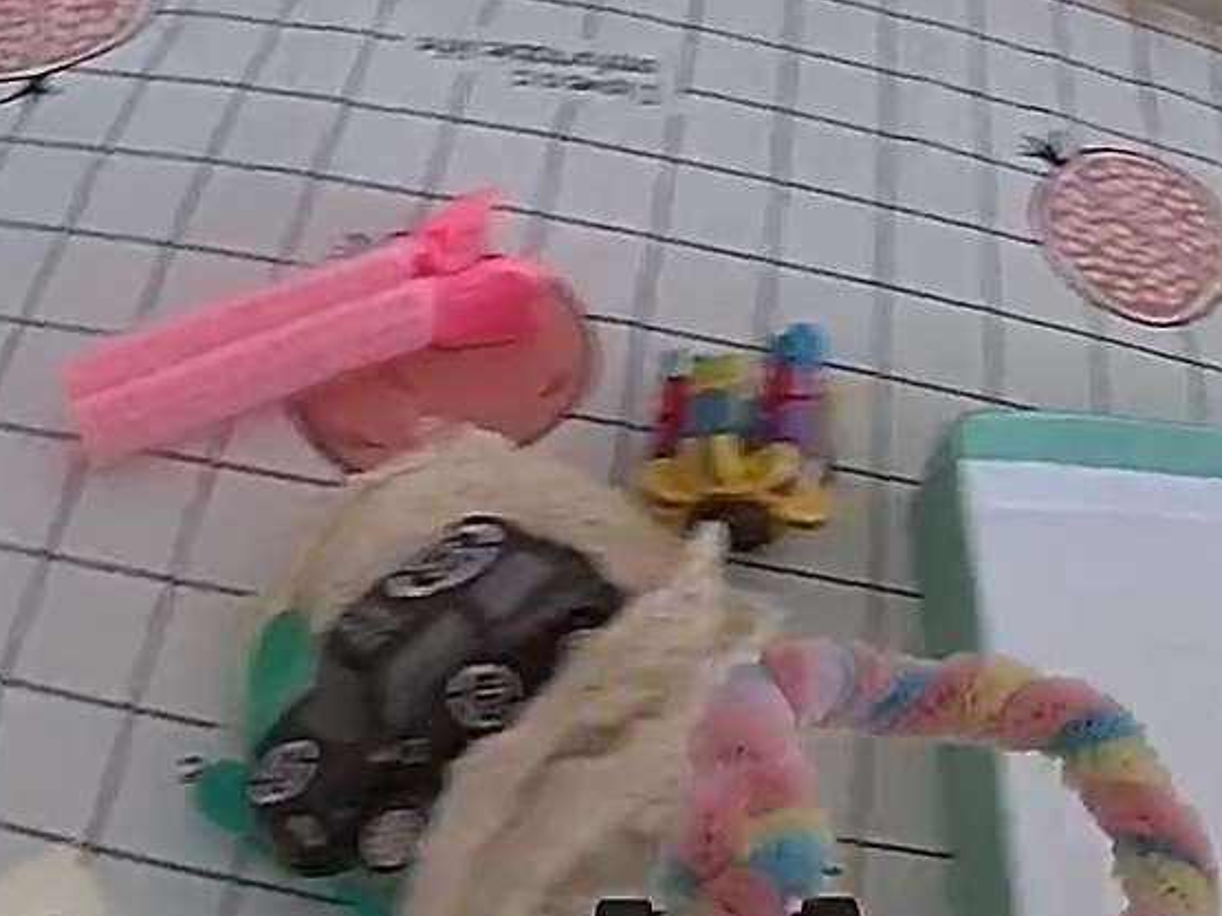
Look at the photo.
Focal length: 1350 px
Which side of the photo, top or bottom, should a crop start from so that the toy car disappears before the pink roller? bottom
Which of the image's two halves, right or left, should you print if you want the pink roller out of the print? right
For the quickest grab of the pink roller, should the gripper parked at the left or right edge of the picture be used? left
